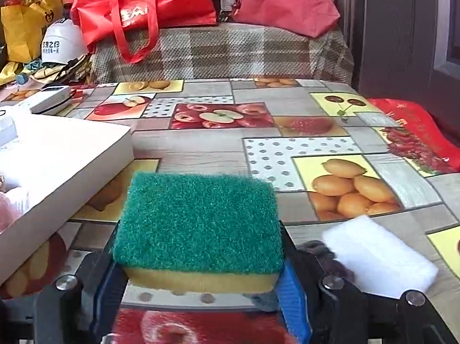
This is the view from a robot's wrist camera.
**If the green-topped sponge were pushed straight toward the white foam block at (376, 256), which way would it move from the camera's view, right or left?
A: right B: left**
A

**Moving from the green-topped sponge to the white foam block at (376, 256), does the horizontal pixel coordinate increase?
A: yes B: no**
A

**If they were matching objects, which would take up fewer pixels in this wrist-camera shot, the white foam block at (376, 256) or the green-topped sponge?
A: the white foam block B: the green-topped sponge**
A

